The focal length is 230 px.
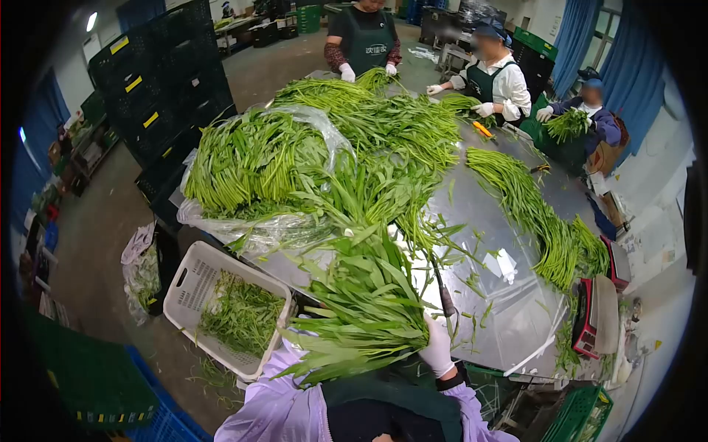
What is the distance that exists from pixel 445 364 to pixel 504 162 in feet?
2.81

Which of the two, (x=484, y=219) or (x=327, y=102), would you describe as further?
(x=327, y=102)

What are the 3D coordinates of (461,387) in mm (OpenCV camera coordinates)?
(213, 347, 329)

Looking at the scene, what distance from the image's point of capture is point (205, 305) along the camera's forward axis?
1001 millimetres

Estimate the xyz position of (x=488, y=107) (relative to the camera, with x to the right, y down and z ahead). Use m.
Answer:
(0.746, -0.630, 1.017)

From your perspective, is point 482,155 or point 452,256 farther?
point 482,155

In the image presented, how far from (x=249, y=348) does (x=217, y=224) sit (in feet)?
2.19

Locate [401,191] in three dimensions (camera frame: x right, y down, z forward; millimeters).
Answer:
(149, -90, 746)

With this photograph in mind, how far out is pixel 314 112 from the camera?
30.37 inches

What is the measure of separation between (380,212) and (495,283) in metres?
0.46

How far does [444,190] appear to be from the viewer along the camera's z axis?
32.25 inches

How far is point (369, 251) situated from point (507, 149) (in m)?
1.16

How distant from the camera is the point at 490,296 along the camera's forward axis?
0.61m

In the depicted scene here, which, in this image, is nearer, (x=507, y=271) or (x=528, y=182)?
(x=507, y=271)

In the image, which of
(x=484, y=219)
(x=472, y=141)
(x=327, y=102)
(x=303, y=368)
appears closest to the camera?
(x=303, y=368)

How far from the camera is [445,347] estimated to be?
1.282 ft

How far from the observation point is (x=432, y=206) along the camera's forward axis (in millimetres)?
781

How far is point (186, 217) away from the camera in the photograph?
70.9 centimetres

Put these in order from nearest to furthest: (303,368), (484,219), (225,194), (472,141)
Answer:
(303,368) < (225,194) < (484,219) < (472,141)

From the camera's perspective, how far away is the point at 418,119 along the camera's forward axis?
92.3 cm

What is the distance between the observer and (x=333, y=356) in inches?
12.81

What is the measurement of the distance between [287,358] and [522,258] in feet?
2.77

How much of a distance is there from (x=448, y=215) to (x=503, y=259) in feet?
0.88
